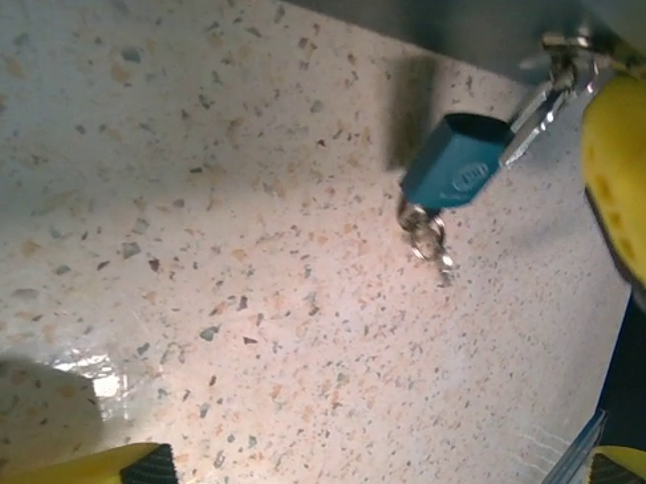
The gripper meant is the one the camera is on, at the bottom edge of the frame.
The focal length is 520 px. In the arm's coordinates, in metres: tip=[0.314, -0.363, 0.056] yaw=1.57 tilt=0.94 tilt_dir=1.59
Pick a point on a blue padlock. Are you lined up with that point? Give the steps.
Blue padlock: pixel (458, 163)
Going straight down, the gripper lands at: (224, 383)
Gap right in the image ~ 0.065 m
Gap up in the image ~ 0.040 m
Image right, in the arm's axes = (cos(yaw), sin(yaw)) = (cos(1.57), sin(1.57)) = (0.001, 1.000)
Image up, in the arm's axes = (-sin(yaw), cos(yaw)) = (-1.000, 0.001)
Move = gap right * image right + gap up * image up = 0.065 * (0.001, 1.000) + 0.040 * (-1.000, 0.001) = (-0.040, 0.065) m
Goal = tip + move = (0.314, -0.363) + (-0.040, 0.065) = (0.274, -0.298) m
Distance to move = sqrt((-0.040)**2 + 0.065**2) = 0.076 m
Lined up (within 0.02 m)? 0.076 >= 0.02, so no
